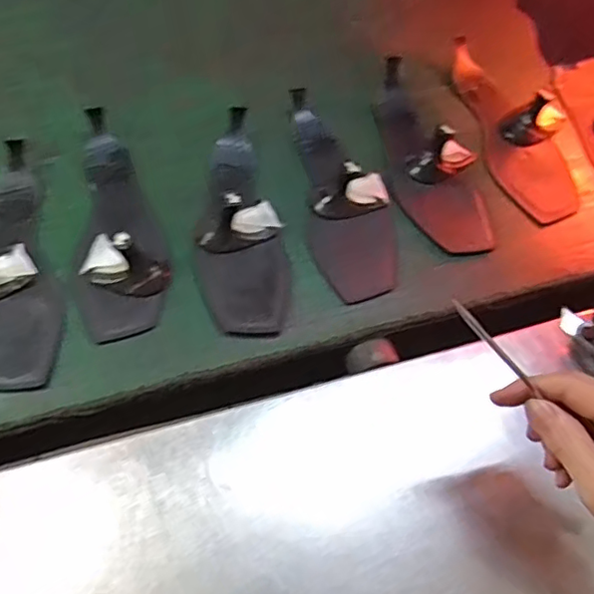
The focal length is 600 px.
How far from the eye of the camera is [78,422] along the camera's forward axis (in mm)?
459

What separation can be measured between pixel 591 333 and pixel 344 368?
20.1 cm

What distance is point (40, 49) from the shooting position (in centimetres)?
66.7

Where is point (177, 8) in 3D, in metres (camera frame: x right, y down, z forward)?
(-0.144, -0.349, 0.727)

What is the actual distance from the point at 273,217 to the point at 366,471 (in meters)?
0.247

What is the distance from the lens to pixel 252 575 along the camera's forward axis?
1.293ft

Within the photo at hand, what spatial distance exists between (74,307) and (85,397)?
82 millimetres

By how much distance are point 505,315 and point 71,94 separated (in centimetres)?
49.2

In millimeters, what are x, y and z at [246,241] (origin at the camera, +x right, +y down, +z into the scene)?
(-46, -50, 544)

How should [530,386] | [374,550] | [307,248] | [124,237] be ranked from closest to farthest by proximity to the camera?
[530,386] → [374,550] → [124,237] → [307,248]

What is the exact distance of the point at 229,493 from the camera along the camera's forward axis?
0.420 metres

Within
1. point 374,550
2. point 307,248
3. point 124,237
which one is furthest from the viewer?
point 307,248

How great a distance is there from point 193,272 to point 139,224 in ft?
0.252

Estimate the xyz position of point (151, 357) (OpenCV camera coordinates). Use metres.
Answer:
(-0.117, 0.049, 0.486)

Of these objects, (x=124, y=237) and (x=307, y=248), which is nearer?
(x=124, y=237)

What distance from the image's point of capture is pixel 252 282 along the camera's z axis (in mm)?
525

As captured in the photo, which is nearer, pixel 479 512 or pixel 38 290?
pixel 479 512

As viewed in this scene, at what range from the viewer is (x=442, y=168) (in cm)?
58.9

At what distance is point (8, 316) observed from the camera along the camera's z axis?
490 millimetres

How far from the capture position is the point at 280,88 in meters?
0.634

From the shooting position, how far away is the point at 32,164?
57.6 cm

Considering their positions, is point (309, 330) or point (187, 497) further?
point (309, 330)

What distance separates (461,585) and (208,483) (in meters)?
0.186
